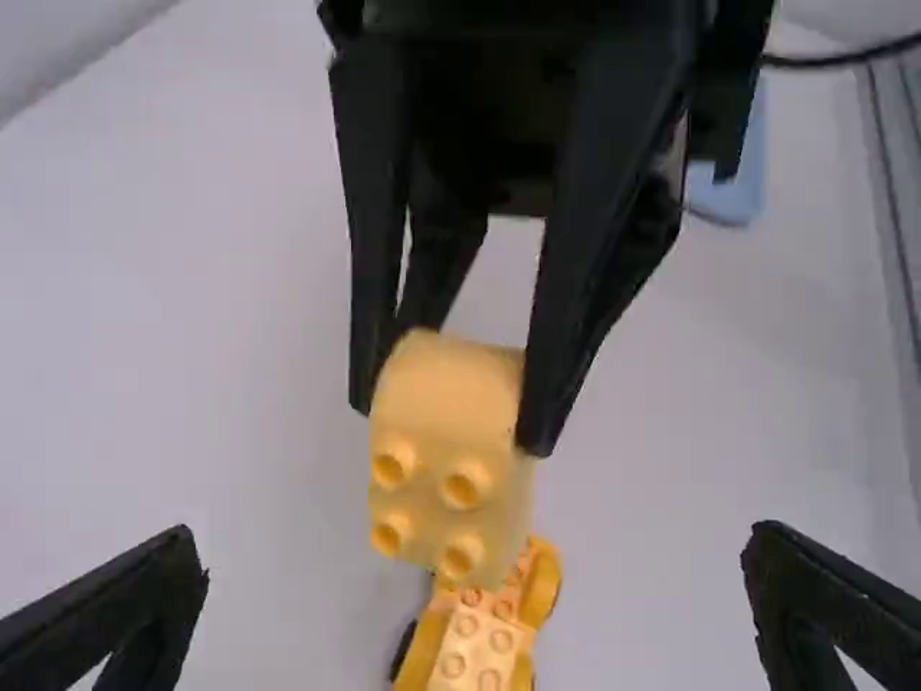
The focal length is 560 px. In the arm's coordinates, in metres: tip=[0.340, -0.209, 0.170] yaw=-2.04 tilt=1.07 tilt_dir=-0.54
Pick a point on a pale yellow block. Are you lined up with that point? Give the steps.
Pale yellow block: at (449, 497)
Where the gripper would land if lowered vertically: (462, 582)
Gap right in the image ≈ -0.003 m
Gap up in the image ≈ 0.013 m
Image right, in the arm's axes = (cos(yaw), sin(yaw)) = (cos(-2.04), sin(-2.04)) = (-0.452, -0.892)
Image up, in the arm's axes = (-sin(yaw), cos(yaw)) = (0.892, -0.452)
Move = gap right × image right + gap up × image up = -0.003 × (-0.452, -0.892) + 0.013 × (0.892, -0.452) = (0.013, -0.003) m
Goal = tip + move = (0.340, -0.209) + (0.013, -0.003) = (0.353, -0.212) m
Length of the move = √(0.013² + (-0.003)²) = 0.013 m
Lined up (within 0.02 m)? 0.013 < 0.02, so yes
